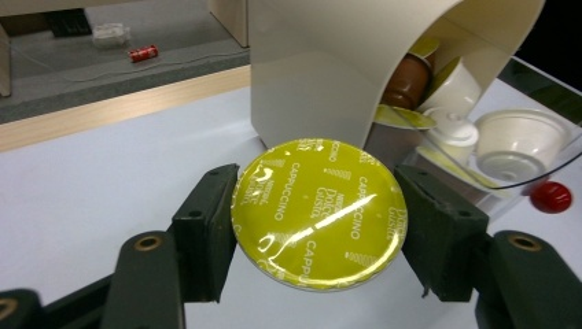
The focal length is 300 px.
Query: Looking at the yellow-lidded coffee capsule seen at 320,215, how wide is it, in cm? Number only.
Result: 4.7
